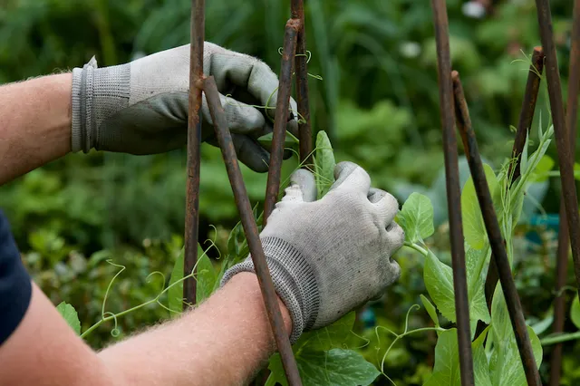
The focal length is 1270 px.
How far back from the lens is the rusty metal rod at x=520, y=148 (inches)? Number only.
45.5
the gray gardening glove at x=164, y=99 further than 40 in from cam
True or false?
True
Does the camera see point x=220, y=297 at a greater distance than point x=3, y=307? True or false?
True
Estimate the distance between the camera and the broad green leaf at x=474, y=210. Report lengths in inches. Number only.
43.3
